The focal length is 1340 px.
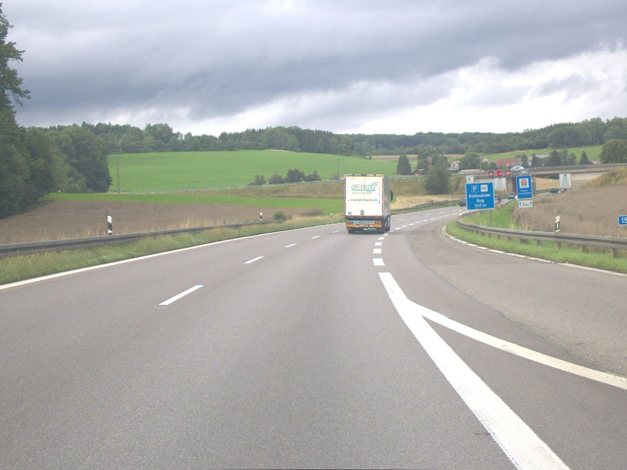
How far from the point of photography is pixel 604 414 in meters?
10.2

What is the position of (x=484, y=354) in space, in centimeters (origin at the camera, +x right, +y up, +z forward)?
(187, -129, 1467)

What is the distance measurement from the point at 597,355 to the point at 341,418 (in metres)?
5.36

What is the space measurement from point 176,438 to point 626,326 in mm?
10383

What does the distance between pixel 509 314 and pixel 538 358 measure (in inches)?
236

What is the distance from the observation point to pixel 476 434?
9218mm

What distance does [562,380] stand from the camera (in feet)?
40.4

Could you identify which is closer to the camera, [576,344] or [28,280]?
[576,344]

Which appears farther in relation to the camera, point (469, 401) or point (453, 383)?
point (453, 383)

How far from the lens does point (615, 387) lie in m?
11.9

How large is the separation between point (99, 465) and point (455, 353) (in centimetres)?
714

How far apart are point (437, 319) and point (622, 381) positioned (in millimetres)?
6954

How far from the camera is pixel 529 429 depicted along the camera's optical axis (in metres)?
9.52

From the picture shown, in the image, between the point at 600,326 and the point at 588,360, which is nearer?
the point at 588,360

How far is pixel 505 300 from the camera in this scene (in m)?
23.2

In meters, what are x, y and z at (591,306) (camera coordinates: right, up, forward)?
(4.46, -1.15, 21.54)

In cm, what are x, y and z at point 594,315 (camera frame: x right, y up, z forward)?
(414, -117, 1974)

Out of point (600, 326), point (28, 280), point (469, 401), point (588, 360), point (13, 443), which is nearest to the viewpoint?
point (13, 443)

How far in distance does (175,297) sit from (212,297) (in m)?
0.66

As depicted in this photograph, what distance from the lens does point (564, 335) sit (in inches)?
664

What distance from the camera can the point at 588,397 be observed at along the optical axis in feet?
36.8

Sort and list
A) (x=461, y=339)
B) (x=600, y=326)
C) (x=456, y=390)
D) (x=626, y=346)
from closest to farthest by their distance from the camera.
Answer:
(x=456, y=390)
(x=626, y=346)
(x=461, y=339)
(x=600, y=326)

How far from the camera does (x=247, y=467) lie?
8025 mm
